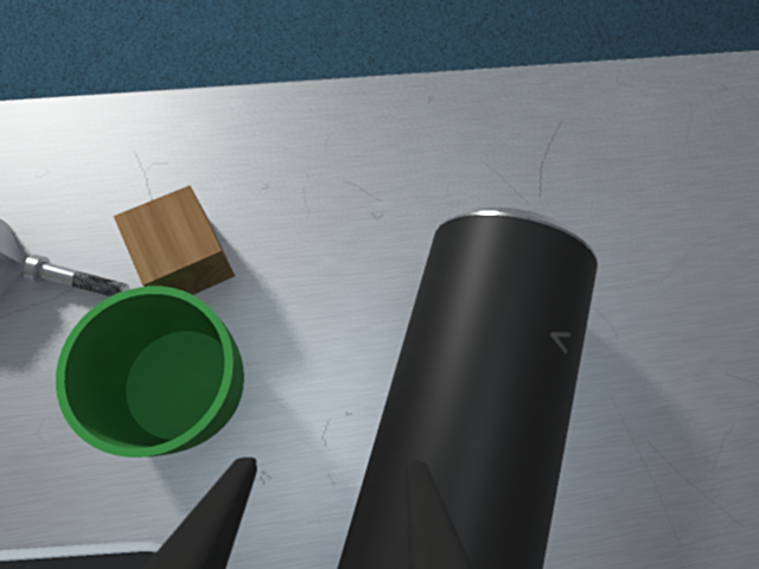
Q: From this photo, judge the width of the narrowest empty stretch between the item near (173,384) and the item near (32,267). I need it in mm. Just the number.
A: 15
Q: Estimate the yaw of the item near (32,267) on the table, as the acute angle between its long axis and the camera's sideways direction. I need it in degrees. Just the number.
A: 14
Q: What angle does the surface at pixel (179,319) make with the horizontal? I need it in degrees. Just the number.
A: 83
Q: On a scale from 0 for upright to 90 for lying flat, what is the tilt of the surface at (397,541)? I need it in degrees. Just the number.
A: 54
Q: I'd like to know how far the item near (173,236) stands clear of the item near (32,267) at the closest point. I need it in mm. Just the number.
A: 8
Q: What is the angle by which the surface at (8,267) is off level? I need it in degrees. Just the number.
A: 90
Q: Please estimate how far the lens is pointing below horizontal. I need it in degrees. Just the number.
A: 72
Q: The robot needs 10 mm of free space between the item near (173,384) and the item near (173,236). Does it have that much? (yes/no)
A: no
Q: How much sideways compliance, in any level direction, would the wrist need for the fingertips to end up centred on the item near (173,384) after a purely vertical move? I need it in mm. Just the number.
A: 57
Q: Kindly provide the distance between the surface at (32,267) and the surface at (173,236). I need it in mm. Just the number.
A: 53
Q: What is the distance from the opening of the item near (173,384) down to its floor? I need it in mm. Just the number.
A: 37
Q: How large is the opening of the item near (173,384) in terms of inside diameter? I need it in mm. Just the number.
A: 42
